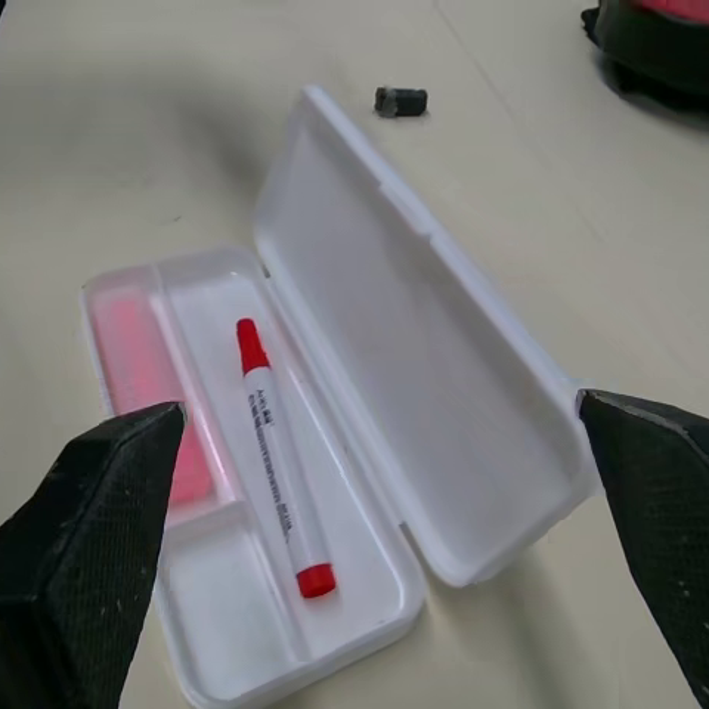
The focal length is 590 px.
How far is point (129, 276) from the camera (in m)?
0.286
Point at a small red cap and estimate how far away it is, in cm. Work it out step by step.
Position in the image: (316, 579)
Opposite edges: (298, 586), (334, 576)
Apparent span = sqrt((334 - 298)**2 + (586 - 576)**2) = 37 px
Physical span ~ 1.3 cm
Depth = focal length * physical span / apparent span = 590 * 1.3 / 37 = 20.7 cm
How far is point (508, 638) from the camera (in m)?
0.205
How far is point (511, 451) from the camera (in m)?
0.169
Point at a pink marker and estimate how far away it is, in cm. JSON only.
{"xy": [297, 516], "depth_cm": 21.9}
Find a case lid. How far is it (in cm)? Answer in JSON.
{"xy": [455, 406], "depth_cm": 19.1}
